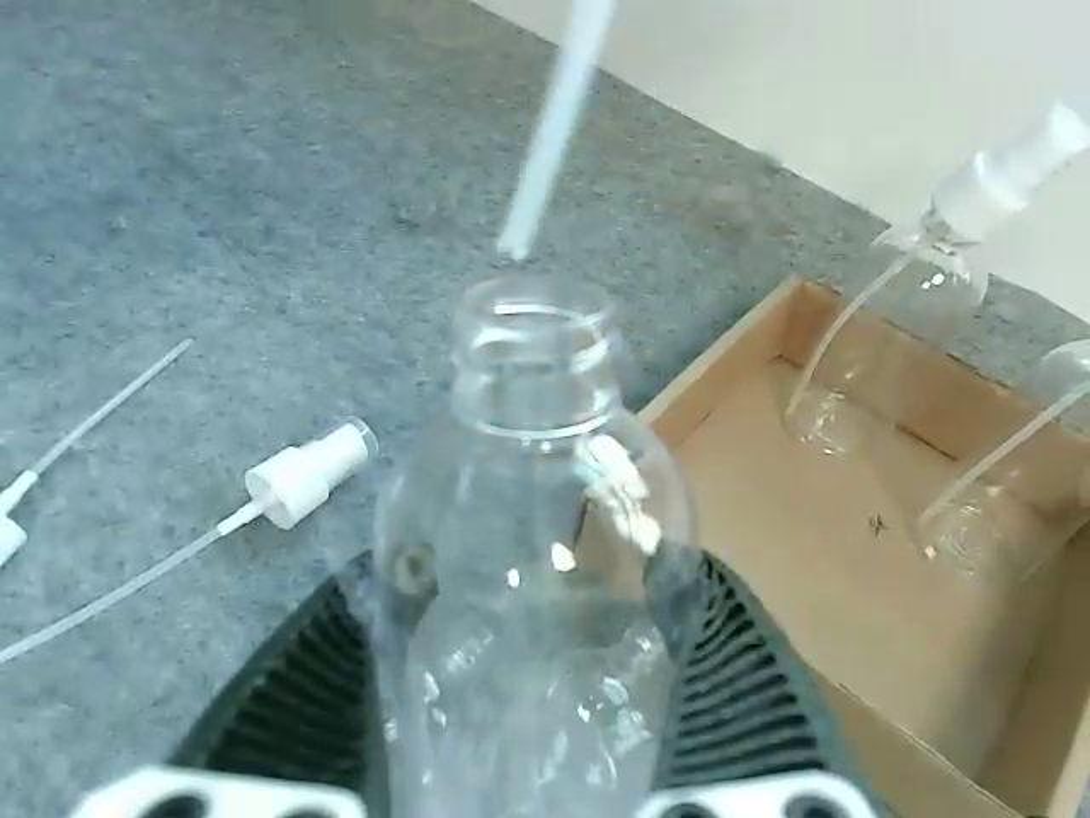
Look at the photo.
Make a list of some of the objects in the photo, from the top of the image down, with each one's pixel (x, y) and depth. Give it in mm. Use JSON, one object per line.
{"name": "white spray pump", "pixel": [285, 488], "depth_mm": 247}
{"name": "white spray pump", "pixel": [12, 535], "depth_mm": 236}
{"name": "cardboard box", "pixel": [958, 696], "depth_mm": 248}

